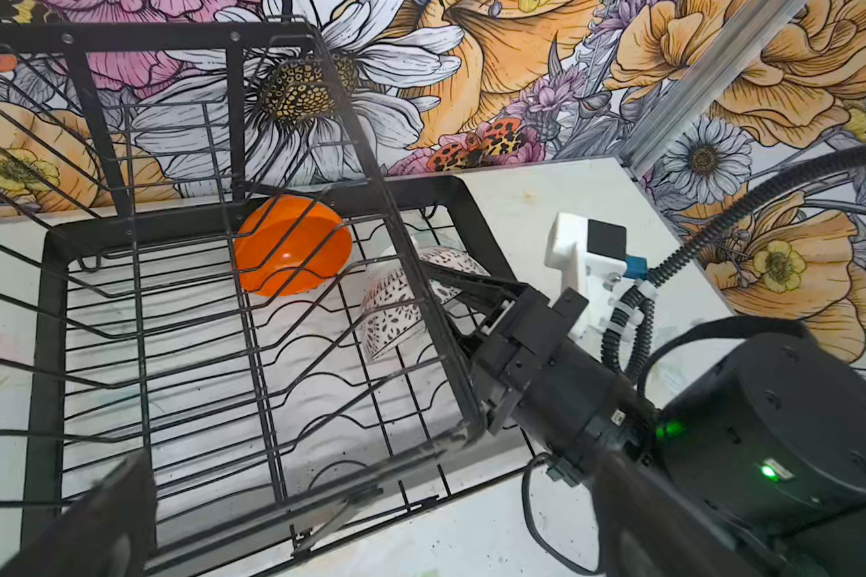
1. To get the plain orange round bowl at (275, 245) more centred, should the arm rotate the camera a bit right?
No.
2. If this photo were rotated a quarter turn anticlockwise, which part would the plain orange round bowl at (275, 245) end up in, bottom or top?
Bottom.
